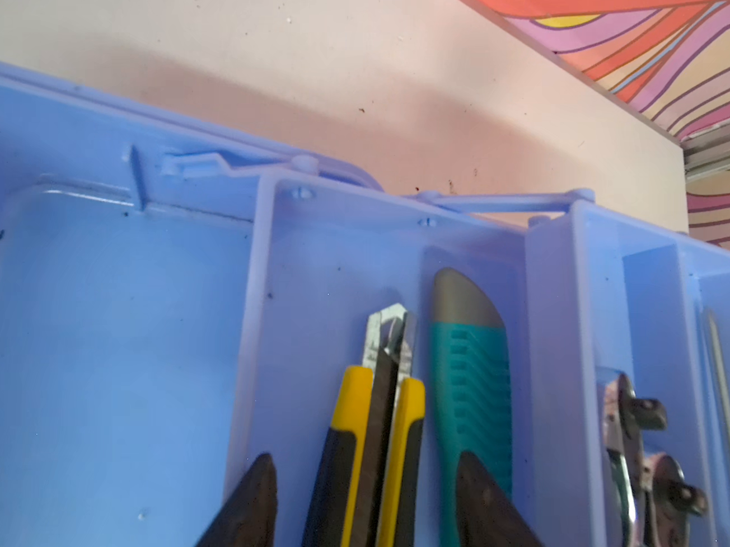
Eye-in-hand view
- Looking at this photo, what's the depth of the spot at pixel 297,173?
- 10.7 cm.
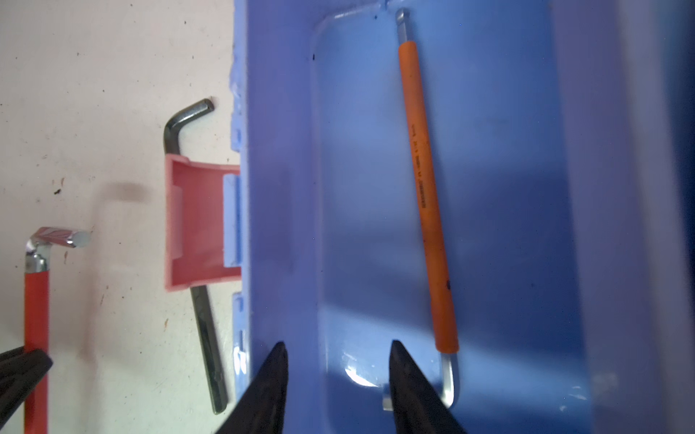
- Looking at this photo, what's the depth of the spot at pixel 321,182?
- 15.5 cm.
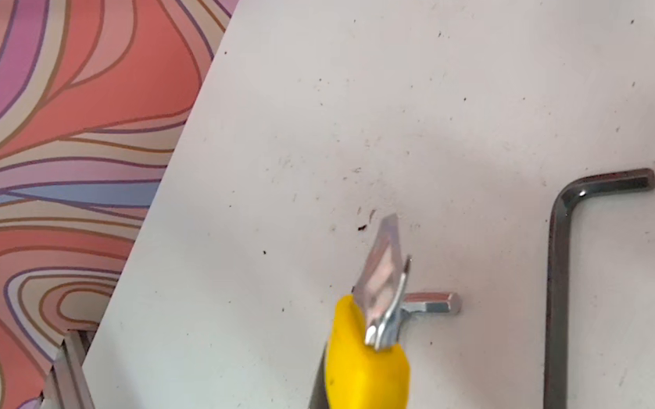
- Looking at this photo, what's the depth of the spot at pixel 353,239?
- 32.9 cm.
